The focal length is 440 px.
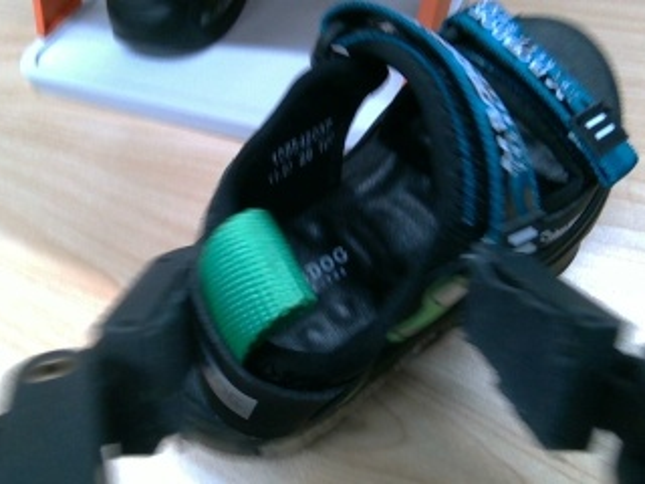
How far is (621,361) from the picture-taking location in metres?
0.067

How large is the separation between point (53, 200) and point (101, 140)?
42 mm

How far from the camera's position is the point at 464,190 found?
0.088 m

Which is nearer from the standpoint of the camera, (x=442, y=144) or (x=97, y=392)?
(x=97, y=392)

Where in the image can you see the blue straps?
(498,111)

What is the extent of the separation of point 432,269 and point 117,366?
0.201 ft

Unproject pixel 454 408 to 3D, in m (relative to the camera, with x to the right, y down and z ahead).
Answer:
(0.042, 0.053, 0.143)

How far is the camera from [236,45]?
0.780ft

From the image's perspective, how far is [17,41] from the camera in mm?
291

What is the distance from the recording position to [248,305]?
0.287 ft

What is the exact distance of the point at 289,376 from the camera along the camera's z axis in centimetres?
8.8

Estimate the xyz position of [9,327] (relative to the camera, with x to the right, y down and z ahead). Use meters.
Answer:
(-0.132, 0.036, 0.177)

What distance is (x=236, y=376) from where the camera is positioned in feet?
0.277

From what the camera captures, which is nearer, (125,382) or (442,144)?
(125,382)

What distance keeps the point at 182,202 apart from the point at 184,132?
4.6 centimetres

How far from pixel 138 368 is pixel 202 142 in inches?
6.69

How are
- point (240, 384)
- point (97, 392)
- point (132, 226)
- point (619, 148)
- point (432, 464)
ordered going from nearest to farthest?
point (97, 392) → point (240, 384) → point (619, 148) → point (432, 464) → point (132, 226)

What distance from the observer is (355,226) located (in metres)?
0.137
